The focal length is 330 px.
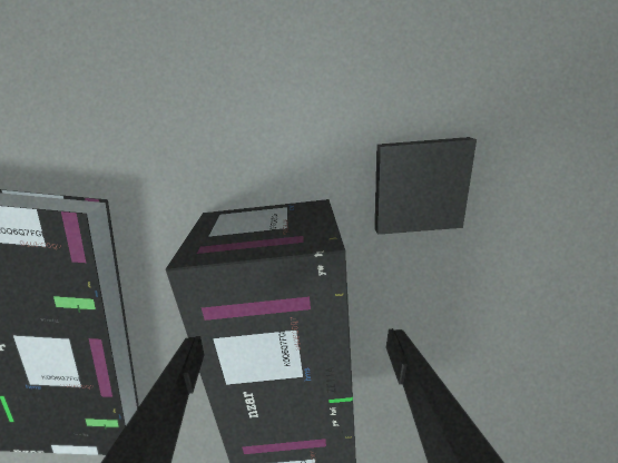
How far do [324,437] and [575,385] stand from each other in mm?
258

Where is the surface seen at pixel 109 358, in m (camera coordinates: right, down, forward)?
(-0.145, 0.093, 0.236)

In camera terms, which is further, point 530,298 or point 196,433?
point 196,433

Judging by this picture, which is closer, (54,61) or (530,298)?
(54,61)

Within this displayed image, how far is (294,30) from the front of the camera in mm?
184

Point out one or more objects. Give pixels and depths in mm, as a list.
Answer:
- book (35, 324): 221 mm
- tile (422, 185): 212 mm
- box (272, 335): 172 mm

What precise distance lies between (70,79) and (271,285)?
16.2 cm

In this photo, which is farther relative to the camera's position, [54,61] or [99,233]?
[99,233]

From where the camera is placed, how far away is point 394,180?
21.0cm

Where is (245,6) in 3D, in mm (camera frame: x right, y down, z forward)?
(-33, -117, 178)

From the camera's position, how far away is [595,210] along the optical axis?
23.6 cm

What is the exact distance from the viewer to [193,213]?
0.22 meters

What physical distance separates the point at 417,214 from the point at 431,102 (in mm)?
67

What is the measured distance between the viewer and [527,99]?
204 millimetres

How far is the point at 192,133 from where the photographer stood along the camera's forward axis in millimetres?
202

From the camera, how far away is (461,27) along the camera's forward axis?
0.615 feet

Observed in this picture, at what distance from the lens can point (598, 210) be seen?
9.30 inches

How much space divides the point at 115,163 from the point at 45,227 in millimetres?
55
